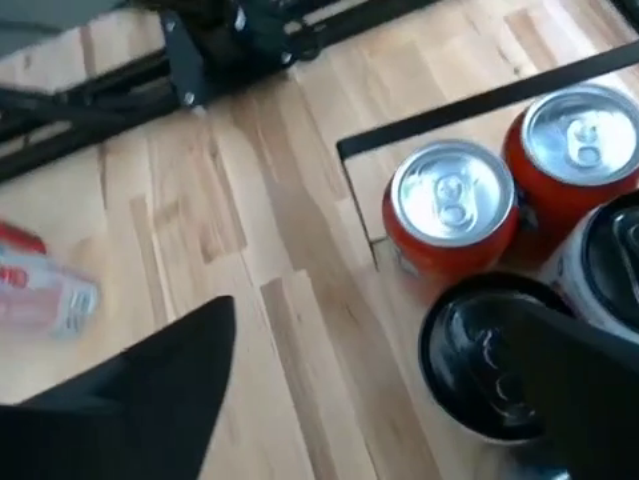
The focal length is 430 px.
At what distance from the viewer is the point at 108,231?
43.5cm

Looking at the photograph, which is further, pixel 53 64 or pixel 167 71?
pixel 53 64

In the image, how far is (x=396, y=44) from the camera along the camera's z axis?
437 millimetres

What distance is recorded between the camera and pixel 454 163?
0.655 feet

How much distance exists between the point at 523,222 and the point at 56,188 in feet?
1.512

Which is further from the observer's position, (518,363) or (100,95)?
(100,95)

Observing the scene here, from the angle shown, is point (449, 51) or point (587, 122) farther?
point (449, 51)

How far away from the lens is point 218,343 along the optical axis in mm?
91

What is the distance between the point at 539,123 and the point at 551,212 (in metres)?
0.043

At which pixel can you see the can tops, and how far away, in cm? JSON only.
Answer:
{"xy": [451, 195], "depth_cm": 19.4}

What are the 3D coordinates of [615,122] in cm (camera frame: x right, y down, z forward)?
(13.8, -5.5, 19.2)

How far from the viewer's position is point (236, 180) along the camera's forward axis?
0.422 m

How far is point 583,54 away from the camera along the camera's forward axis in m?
0.385

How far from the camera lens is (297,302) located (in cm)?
36.7

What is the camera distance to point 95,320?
403 mm

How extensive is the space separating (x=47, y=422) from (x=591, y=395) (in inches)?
3.20

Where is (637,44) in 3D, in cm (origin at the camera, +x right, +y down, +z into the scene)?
(14.3, -8.8, 18.6)

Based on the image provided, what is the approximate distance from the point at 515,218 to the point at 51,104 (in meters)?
0.429
